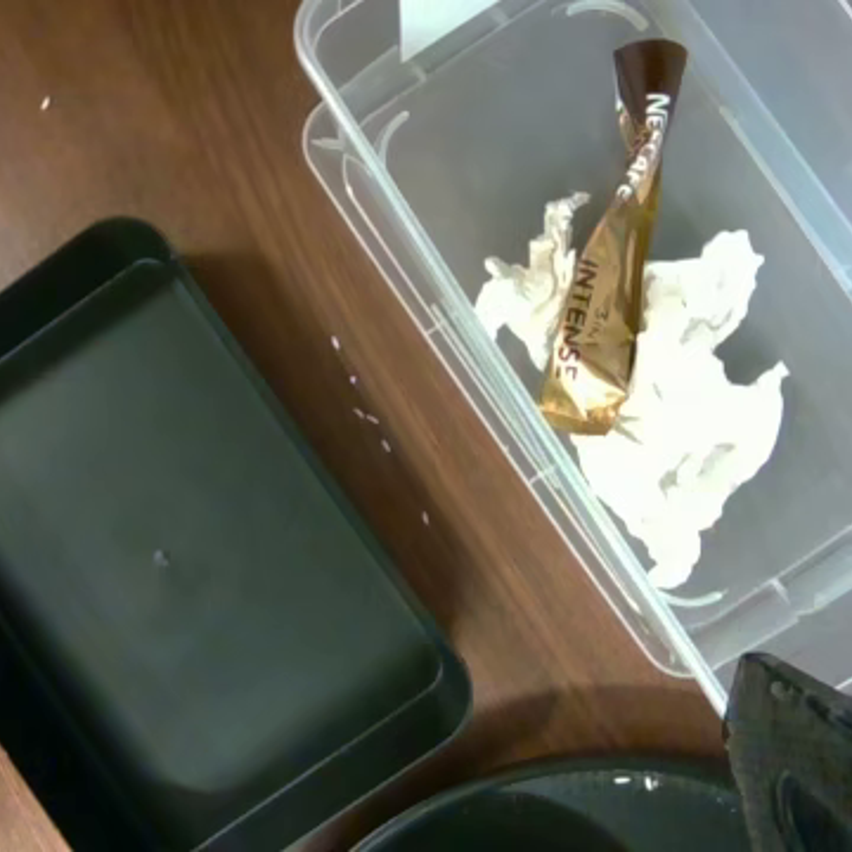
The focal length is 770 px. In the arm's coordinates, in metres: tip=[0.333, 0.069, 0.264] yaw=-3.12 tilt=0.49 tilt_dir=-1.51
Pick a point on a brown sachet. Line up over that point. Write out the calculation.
Brown sachet: pixel (609, 263)
Going straight down, the gripper lands at: (369, 521)
Gap right in the picture ≈ 0.104 m
Gap up in the picture ≈ 0.115 m
Picture right, in the arm's axes = (cos(yaw), sin(yaw)) = (cos(-3.12), sin(-3.12)) = (-1.000, -0.022)
Picture up, in the arm's axes = (-sin(yaw), cos(yaw)) = (0.022, -1.000)
Move = gap right · picture right + gap up · picture up = 0.104 · (-1.000, -0.022) + 0.115 · (0.022, -1.000) = (-0.101, -0.117) m
New position = tip + move = (0.333, 0.069) + (-0.101, -0.117) = (0.232, -0.048) m
Length of the move = √((-0.101)² + (-0.117)²) = 0.155 m
Lined up already (within 0.02 m)? 0.155 ≥ 0.02, so no
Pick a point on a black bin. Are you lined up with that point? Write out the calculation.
Black bin: pixel (173, 595)
Going straight down, the gripper lands at: (369, 521)
Gap right in the picture ≈ -0.094 m
Gap up in the picture ≈ -0.037 m
Picture right, in the arm's axes = (cos(yaw), sin(yaw)) = (cos(-3.12), sin(-3.12)) = (-1.000, -0.022)
Picture up, in the arm's axes = (-sin(yaw), cos(yaw)) = (0.022, -1.000)
Move = gap right · picture right + gap up · picture up = -0.094 · (-1.000, -0.022) + (-0.037) · (0.022, -1.000) = (0.093, 0.039) m
New position = tip + move = (0.333, 0.069) + (0.093, 0.039) = (0.426, 0.108) m
Length of the move = √(0.093² + 0.039²) = 0.101 m
Lined up (within 0.02 m)? 0.101 ≥ 0.02, so no
